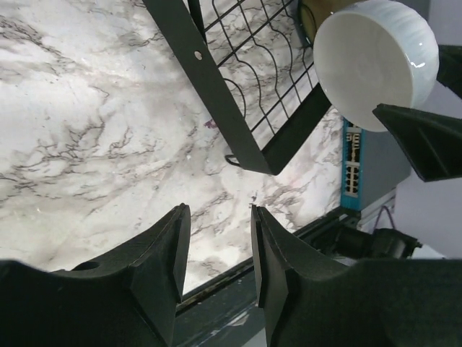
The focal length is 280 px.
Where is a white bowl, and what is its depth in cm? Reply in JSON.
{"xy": [376, 48], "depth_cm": 23.2}
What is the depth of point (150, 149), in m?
0.30
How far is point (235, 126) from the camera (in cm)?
29.2
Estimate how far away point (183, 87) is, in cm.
31.0
